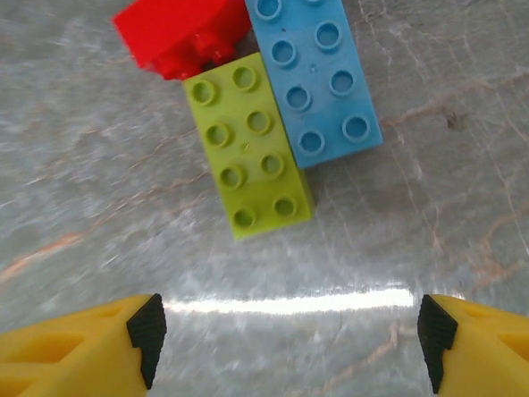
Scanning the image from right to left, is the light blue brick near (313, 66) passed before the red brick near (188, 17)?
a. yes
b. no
a. yes
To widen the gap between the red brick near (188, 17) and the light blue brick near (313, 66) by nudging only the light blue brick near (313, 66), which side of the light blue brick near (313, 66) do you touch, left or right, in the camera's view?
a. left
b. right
a. left
